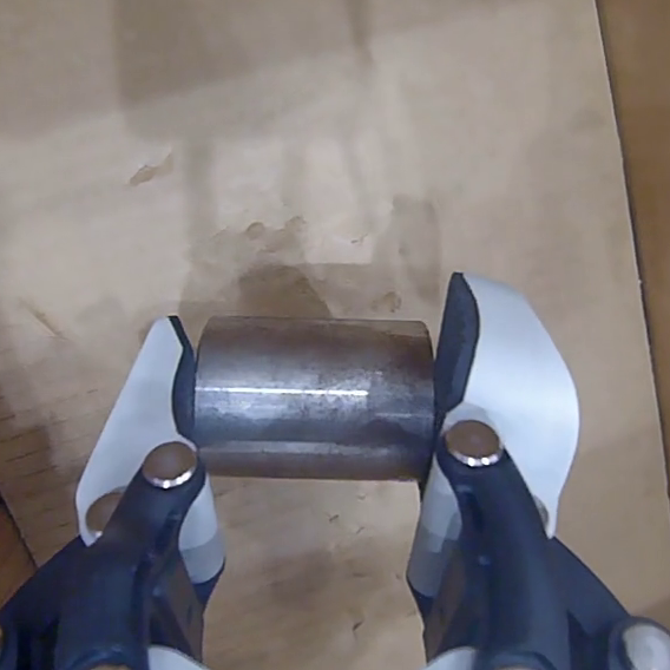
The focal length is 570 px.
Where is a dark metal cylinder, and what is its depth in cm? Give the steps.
Position in the image: (308, 398)
Edge pixels: (307, 479), (311, 320)
Size in the image = √((311 - 307)² + (479 - 320)²) = 159 px
Actual size ≈ 3.2 cm
Distance = focal length × actual size / size in the image = 570 × 3.2 / 159 = 11.5 cm
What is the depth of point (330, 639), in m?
0.20
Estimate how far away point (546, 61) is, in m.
0.17
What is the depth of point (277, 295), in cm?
17.5
